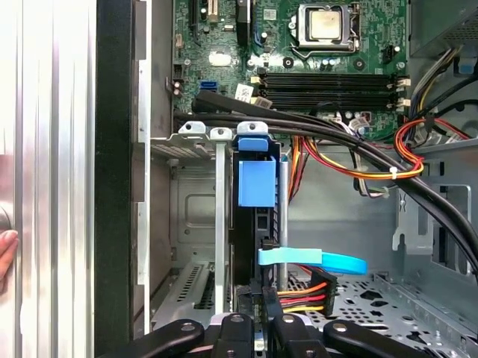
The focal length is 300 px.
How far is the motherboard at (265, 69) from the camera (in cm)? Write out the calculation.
Physical size ≈ 24.3 cm
Endpoints: (174, 69), (406, 69)
Size in pixels = 406 − 174 = 232 px
Depth = focal length × physical size / size in pixels = 300 × 24.3 / 232 = 31.4 cm
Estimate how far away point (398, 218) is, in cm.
26.3
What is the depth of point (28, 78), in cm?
32.4
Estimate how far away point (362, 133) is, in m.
0.301
